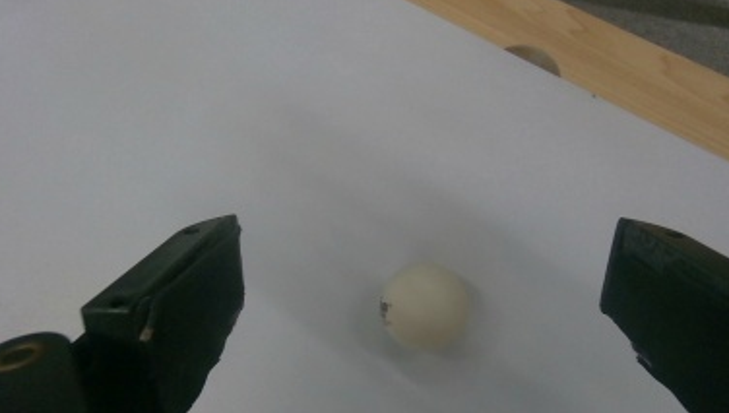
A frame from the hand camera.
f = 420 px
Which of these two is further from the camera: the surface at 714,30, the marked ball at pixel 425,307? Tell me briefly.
The surface at 714,30 is further.
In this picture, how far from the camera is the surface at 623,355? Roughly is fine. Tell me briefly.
20 centimeters, roughly.
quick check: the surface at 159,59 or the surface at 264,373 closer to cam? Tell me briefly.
I'd say the surface at 264,373.
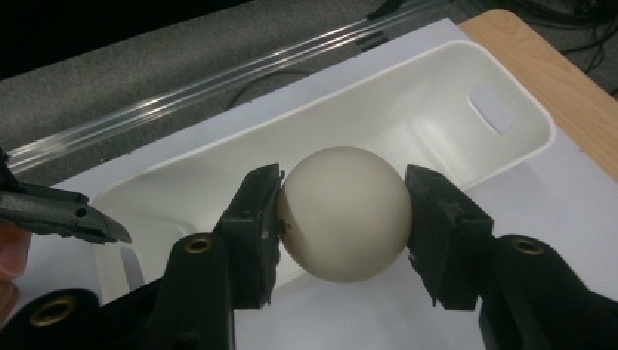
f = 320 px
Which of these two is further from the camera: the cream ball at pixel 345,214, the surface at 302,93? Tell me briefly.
The surface at 302,93 is further.
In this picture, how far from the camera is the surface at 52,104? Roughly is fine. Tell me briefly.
113 centimeters, roughly.
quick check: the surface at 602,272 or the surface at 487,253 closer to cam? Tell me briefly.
I'd say the surface at 487,253.
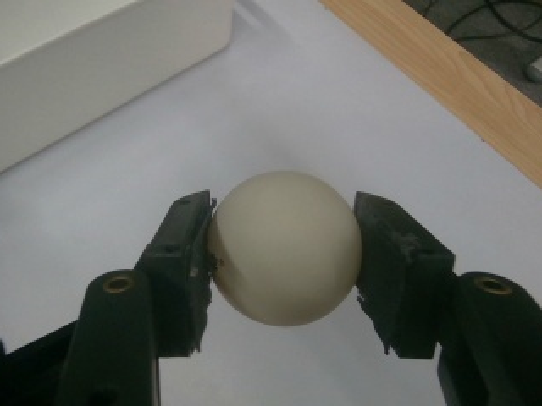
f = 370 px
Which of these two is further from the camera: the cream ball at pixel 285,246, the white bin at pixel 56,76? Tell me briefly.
The white bin is further.
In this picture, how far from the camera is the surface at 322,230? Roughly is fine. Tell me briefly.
9 centimeters, roughly.
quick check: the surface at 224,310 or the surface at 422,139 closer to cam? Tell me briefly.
I'd say the surface at 224,310.
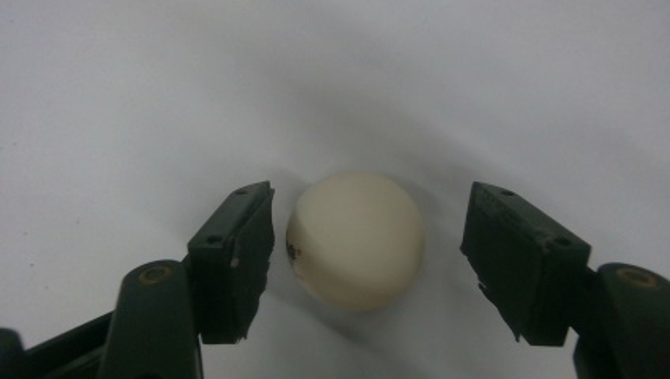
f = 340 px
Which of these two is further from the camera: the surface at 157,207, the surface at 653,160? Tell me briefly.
The surface at 653,160 is further.
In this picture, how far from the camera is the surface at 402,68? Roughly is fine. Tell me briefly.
13 centimeters, roughly.
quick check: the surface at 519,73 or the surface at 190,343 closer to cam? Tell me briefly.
I'd say the surface at 190,343.
